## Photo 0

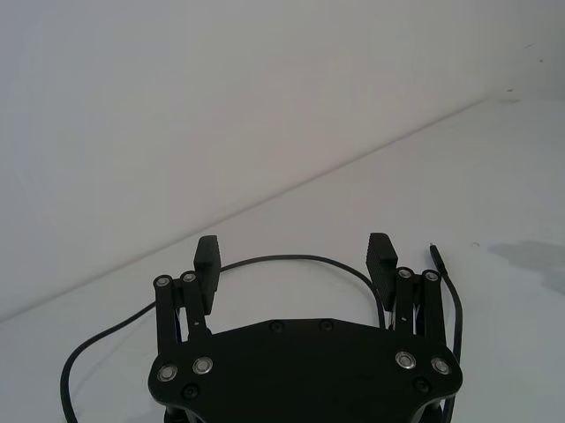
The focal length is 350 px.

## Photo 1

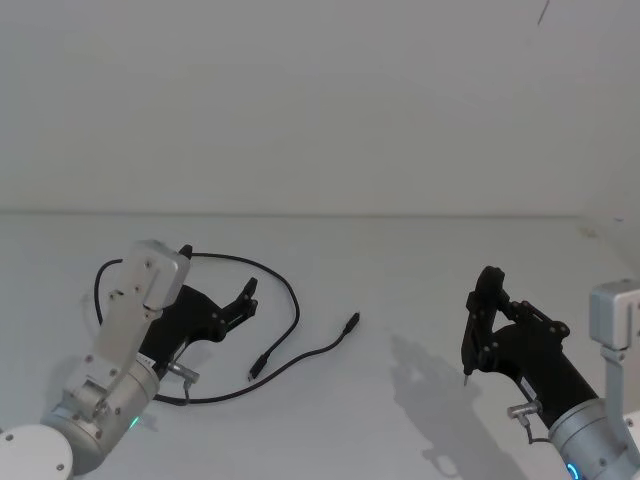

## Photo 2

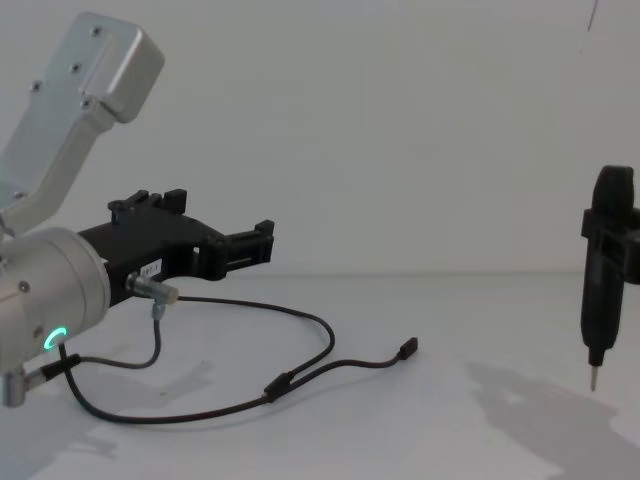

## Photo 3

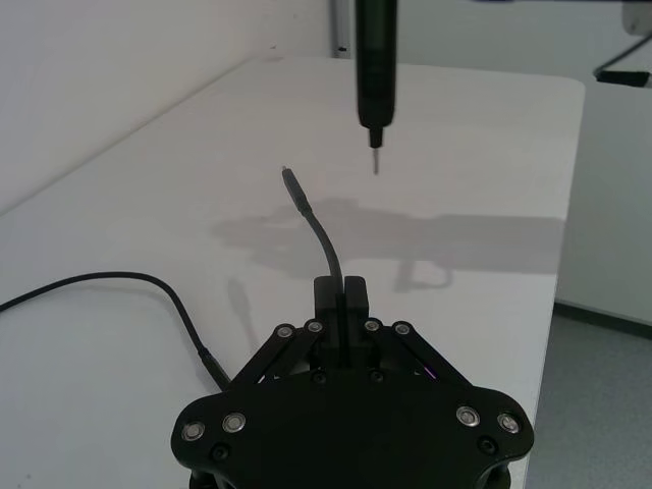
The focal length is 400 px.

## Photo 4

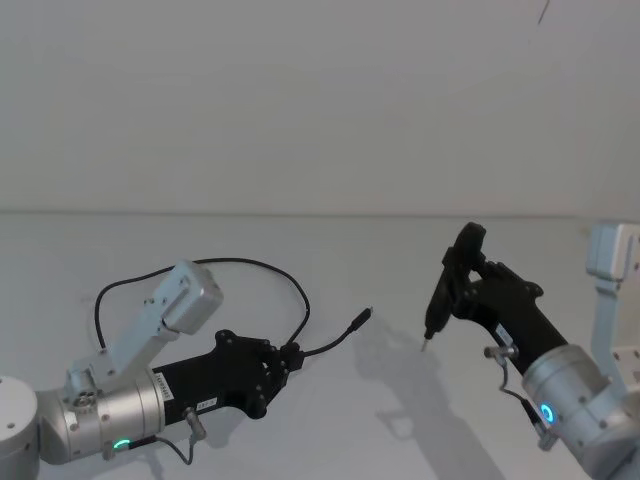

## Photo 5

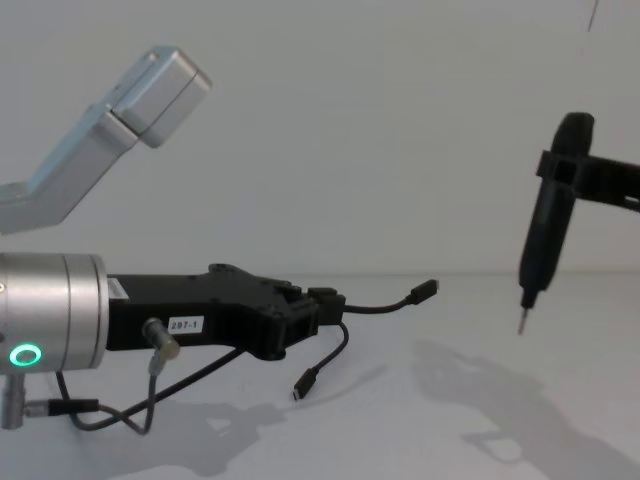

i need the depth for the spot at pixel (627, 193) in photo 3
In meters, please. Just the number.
0.799
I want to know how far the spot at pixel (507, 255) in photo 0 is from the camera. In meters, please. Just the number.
0.321
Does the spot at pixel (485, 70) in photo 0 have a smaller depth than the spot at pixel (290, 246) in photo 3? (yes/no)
No.
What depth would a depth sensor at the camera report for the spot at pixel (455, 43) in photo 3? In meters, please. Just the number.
0.780
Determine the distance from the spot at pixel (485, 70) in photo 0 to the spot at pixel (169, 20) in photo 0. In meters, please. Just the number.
0.594
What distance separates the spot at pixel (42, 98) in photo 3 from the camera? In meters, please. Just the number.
0.434
